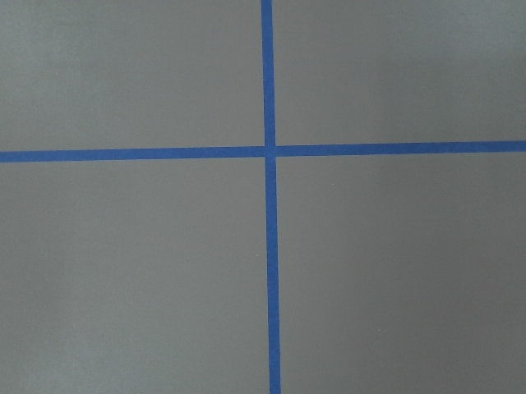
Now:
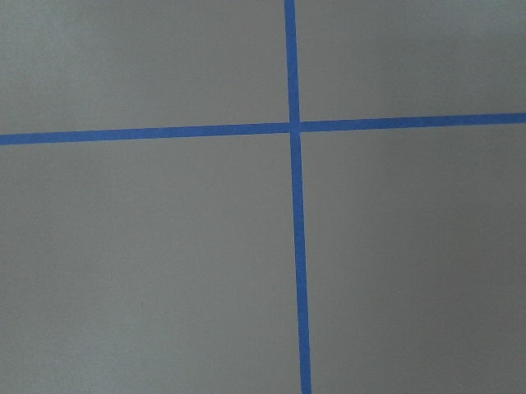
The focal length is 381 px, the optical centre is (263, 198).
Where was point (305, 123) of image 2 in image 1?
[281, 147]
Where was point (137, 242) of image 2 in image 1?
[100, 270]
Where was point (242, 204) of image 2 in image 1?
[212, 232]
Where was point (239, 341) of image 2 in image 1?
[205, 380]
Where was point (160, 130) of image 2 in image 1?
[128, 151]
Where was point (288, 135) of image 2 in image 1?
[262, 159]
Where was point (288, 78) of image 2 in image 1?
[264, 100]
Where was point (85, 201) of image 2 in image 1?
[47, 225]
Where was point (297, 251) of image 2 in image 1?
[270, 283]
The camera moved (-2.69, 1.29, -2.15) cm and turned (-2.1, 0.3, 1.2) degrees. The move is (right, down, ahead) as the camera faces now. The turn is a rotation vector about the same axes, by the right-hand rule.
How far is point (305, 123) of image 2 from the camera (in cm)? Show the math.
Match in image 1: (281, 147)
Lens distortion: small
Without the rotation = (281, 147) rotated by (2.1, -0.3, -1.2) degrees = (278, 132)
Shift in x = 278 - 305 = -27 px
Pixels from centre = 278 - 263 = 15 px
Depth = (focal length · move right - pixels from centre · move ahead) / shift = (381 · (-2.69) - 15 · (-2.15)) / (-27) = (-1024.89 - (-32.25)) / (-27) = -992.64 / (-27) = 36.8 cm
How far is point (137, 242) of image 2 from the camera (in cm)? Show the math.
Match in image 1: (100, 270)
Lens distortion: small
Without the rotation = (100, 270) rotated by (2.1, -0.3, -1.2) degrees = (100, 259)
Shift in x = 100 - 137 = -37 px
Pixels from centre = 100 - 263 = -163 px
Depth = (focal length · move right - pixels from centre · move ahead) / shift = (381 · (-2.69) - (-163) · (-2.15)) / (-37) = (-1024.89 - 350.45) / (-37) = -1375.34 / (-37) = 37.2 cm
